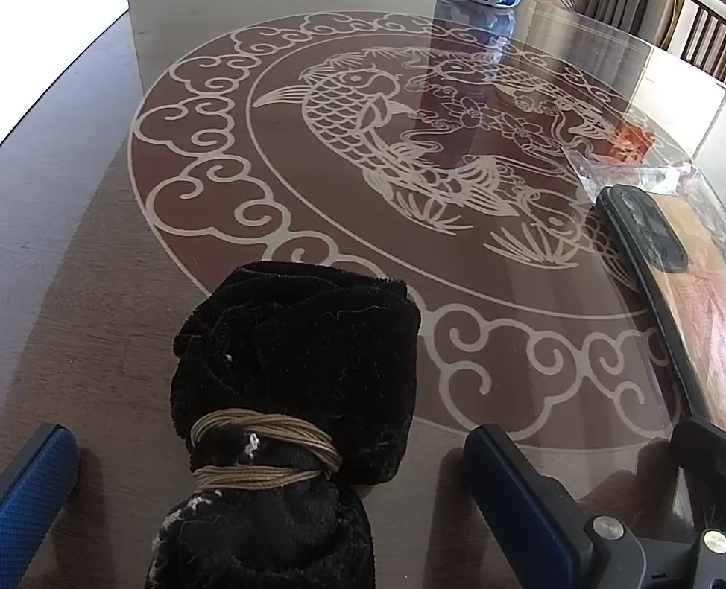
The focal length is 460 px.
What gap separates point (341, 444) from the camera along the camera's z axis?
8.1 cm

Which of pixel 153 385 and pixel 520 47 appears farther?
pixel 520 47

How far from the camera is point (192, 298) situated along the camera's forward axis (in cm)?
13.5

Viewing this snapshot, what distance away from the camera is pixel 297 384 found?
0.086m

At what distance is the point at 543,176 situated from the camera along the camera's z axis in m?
0.206

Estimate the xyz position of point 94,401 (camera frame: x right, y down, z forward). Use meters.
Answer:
(-0.074, 0.031, 0.109)

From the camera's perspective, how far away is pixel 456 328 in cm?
14.5

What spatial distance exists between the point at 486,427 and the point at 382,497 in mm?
32

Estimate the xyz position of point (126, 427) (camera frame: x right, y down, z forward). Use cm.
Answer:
(-6.2, 3.6, 10.7)

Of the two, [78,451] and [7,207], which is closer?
[78,451]

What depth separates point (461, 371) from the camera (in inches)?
5.35

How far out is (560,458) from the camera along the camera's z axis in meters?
0.124

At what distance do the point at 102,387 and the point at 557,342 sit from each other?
145 mm

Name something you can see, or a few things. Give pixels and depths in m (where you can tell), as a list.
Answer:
- brown glass-topped table (40, 243)
- black rolled cloth (286, 451): 0.076 m

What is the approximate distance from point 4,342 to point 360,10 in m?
0.335

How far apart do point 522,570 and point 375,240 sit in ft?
0.381

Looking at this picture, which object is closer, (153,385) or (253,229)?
(153,385)

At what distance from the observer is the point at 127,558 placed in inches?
3.43
